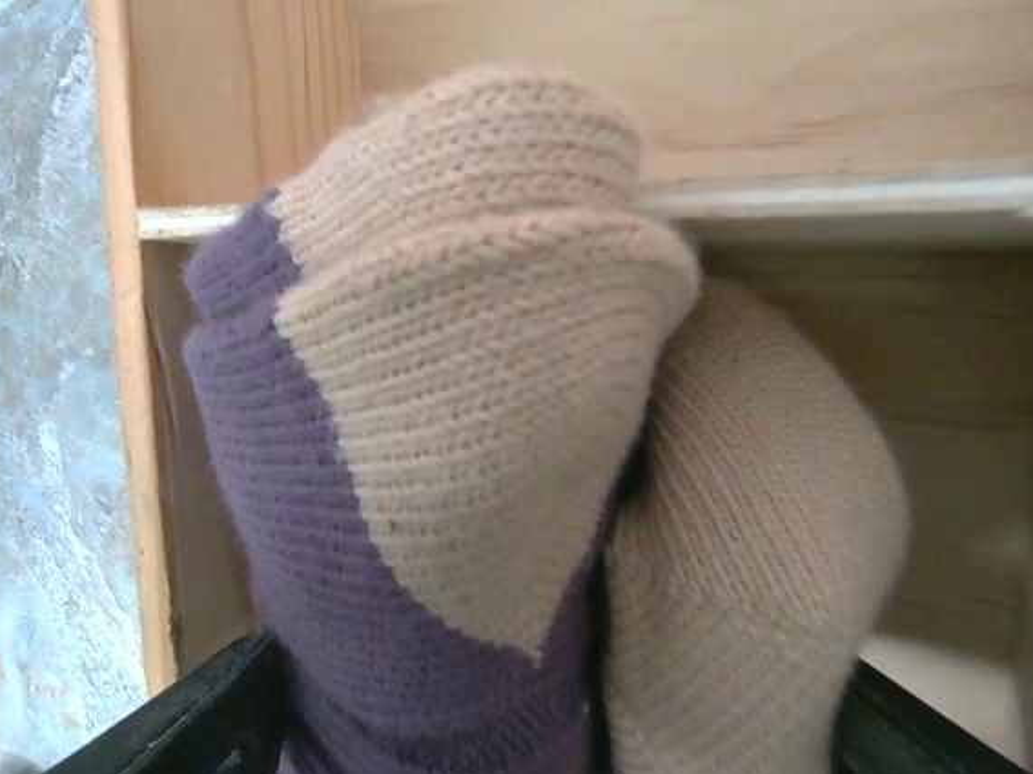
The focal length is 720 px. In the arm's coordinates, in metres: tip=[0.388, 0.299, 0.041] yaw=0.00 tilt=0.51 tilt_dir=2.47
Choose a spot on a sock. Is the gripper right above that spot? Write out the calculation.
Sock: pixel (441, 315)
Where the gripper would land: (530, 667)
Error right in the image ≈ 0.006 m, after correcting for the viewing angle (in raw pixels, the point is left of the landing spot)
Error up in the image ≈ 0.047 m
Image right, in the arm's axes = (cos(yaw), sin(yaw)) = (cos(0.00), sin(0.00)) = (1.000, 0.000)
Image up, in the arm's axes = (-sin(yaw), cos(yaw)) = (0.000, 1.000)
Move = error right · image right + error up · image up = 0.006 · (1.000, 0.000) + 0.047 · (0.000, 1.000) = (0.006, 0.047) m
Target = tip + move = (0.388, 0.299) + (0.006, 0.047) = (0.394, 0.346) m
Length of the move = √(0.006² + 0.047²) = 0.047 m
Lined up (within 0.02 m)? 0.047 ≥ 0.02, so no
